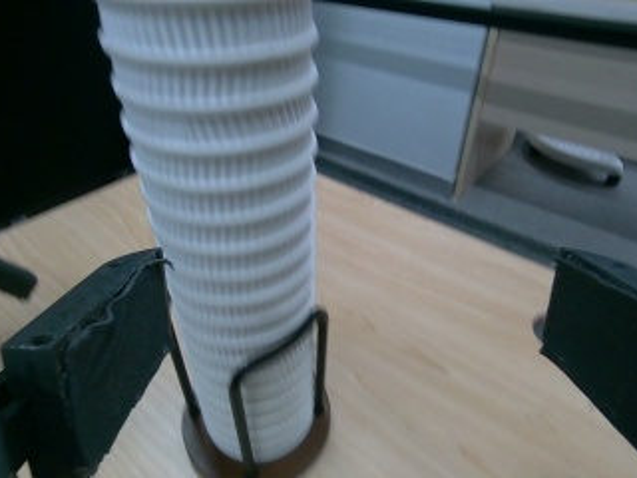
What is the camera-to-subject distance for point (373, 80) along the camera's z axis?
1.64 m

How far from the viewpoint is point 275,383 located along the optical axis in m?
0.24

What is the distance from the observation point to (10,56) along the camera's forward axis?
116.1 centimetres

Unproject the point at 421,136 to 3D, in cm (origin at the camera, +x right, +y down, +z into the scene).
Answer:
(38.6, -38.6, 163.1)

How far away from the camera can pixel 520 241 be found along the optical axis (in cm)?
146.9

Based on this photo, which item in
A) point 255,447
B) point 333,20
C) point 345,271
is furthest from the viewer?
point 333,20

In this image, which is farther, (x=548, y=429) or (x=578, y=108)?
(x=578, y=108)

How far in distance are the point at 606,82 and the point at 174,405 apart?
141.0cm

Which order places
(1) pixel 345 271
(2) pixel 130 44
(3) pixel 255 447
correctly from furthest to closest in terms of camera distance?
(1) pixel 345 271 > (3) pixel 255 447 > (2) pixel 130 44

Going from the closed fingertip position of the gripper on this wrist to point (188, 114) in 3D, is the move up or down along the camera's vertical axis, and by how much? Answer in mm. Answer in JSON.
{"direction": "up", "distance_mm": 48}

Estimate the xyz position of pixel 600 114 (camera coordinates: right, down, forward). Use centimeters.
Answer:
(83.0, -36.7, 126.7)

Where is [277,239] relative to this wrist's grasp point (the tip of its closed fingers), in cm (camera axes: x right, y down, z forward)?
(-2.6, -0.6, 6.9)

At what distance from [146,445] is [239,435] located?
11.2 centimetres

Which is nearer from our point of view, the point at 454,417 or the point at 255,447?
the point at 255,447

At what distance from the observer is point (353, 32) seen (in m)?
1.59

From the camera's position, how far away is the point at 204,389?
24.6 centimetres

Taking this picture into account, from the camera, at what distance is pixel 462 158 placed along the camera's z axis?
62.27 inches

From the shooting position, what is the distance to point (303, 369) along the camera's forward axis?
0.25 m

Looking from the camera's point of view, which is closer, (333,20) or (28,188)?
(28,188)

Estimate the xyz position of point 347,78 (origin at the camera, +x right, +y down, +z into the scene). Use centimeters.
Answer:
(11.4, -63.4, 170.8)

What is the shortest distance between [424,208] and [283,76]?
5.175 feet

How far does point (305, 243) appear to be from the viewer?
19.8 cm

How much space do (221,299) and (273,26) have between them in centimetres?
11.4

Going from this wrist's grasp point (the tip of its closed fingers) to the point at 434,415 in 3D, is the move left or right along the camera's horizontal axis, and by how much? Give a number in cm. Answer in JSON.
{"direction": "right", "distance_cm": 7.9}

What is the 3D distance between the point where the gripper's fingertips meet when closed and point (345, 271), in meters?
0.34

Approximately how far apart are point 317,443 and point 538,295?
0.27 metres

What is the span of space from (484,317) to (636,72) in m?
1.17
